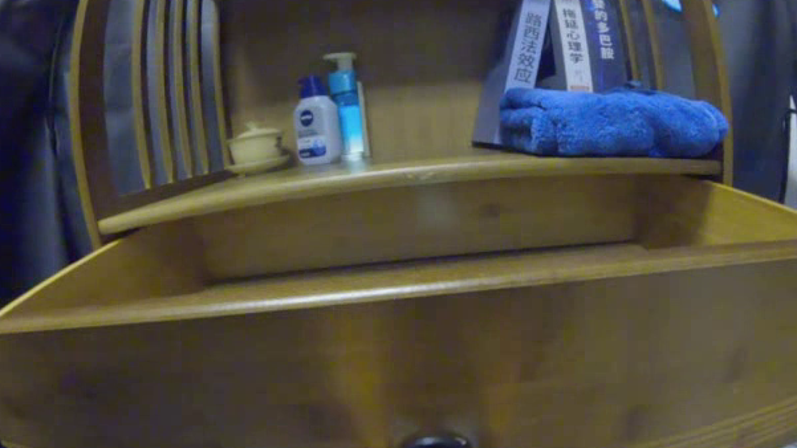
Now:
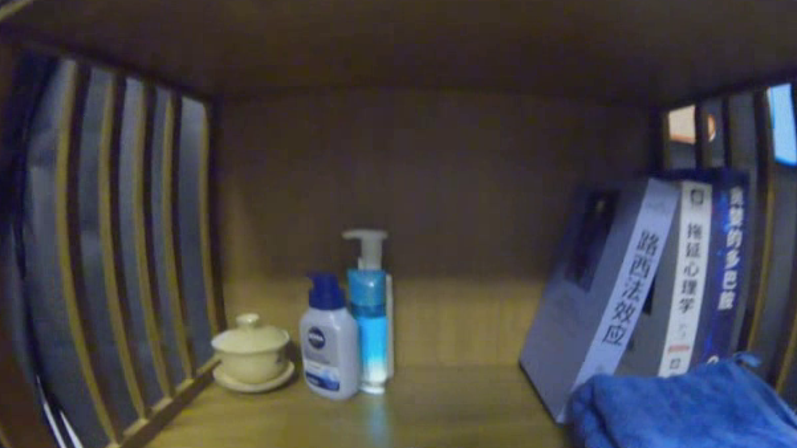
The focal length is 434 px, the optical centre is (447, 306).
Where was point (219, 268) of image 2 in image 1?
[228, 103]
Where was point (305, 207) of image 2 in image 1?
[294, 52]
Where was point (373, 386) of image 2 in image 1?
[353, 155]
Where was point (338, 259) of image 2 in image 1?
[320, 71]
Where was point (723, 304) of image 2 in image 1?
[605, 55]
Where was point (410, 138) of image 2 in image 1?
[367, 0]
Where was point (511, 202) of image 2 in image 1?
[446, 32]
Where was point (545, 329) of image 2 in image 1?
[484, 104]
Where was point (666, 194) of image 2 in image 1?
out of view
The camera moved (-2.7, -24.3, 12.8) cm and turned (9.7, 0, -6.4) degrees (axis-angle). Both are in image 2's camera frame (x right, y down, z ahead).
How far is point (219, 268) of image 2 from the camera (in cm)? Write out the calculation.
In image 1: (228, 103)
Lens distortion: too large to triangulate
Depth by eye ≈ 47.2 cm
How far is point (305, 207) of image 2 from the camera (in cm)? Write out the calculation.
In image 1: (294, 52)
Lens distortion: too large to triangulate
Depth by eye ≈ 46.7 cm
